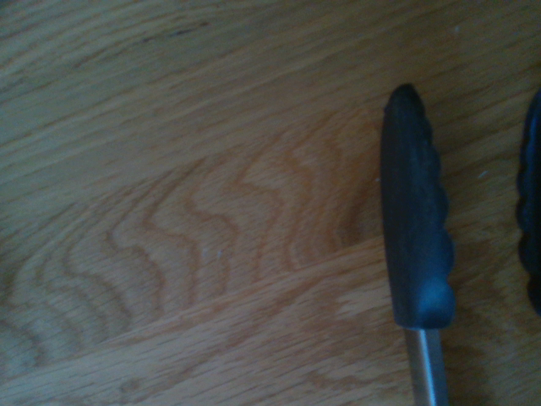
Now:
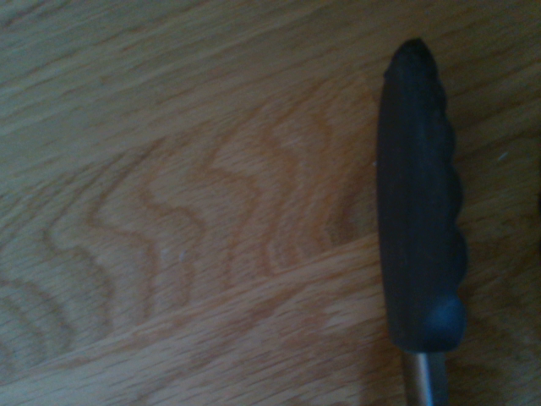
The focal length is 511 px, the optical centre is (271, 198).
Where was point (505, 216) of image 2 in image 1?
[485, 223]
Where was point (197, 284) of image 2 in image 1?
[231, 277]
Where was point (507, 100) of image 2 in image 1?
[485, 128]
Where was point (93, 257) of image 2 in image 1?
[147, 254]
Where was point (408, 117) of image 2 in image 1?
[403, 140]
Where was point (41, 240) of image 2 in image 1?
[105, 241]
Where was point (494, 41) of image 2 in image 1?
[473, 81]
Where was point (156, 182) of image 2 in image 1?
[198, 194]
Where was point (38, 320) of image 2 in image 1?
[102, 306]
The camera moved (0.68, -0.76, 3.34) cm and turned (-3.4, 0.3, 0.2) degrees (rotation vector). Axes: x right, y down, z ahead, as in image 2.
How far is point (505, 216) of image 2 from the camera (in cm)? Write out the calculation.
Same point in image 1: (485, 223)
Lens distortion: small
Corrected for the turn = (485, 223) rotated by (3.4, -0.3, -0.2) degrees = (482, 192)
Disparity in y = 192 − 216 = -24 px
Pixels from centre = 192 − 198 = -6 px
Depth = (focal length × move down − pixels from centre × move ahead) ÷ disparity = (511 × (-0.76) − (-6) × 3.34) ÷ (-24) = (-388.36 − (-20.04)) ÷ (-24) = -368.32 ÷ (-24) = 15.3 cm
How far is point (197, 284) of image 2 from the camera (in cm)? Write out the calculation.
Same point in image 1: (231, 277)
Lens distortion: small
Corrected for the turn = (231, 277) rotated by (3.4, -0.3, -0.2) degrees = (229, 246)
Disparity in y = 246 − 284 = -38 px
Pixels from centre = 246 − 198 = 48 px
Depth = (focal length × move down − pixels from centre × move ahead) ÷ disparity = (511 × (-0.76) − 48 × 3.34) ÷ (-38) = (-388.36 − 160.32) ÷ (-38) = -548.68 ÷ (-38) = 14.4 cm
